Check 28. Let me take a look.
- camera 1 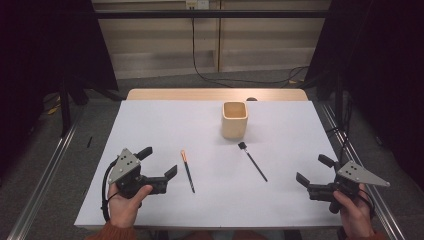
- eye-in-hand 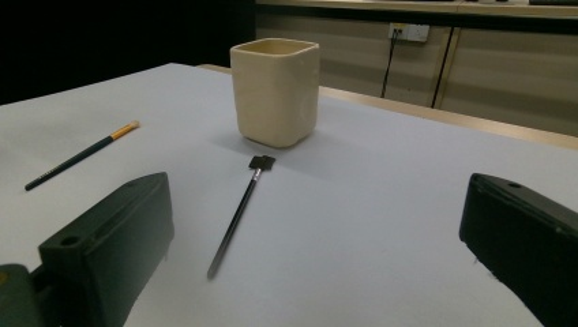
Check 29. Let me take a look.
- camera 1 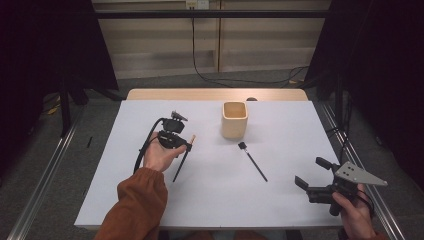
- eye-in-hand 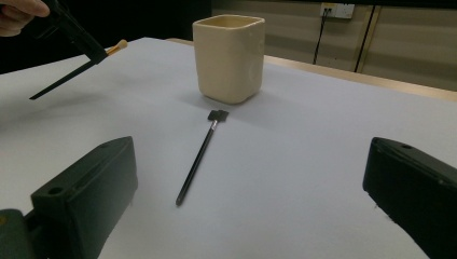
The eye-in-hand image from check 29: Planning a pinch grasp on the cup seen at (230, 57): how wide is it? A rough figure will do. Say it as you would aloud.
ten centimetres
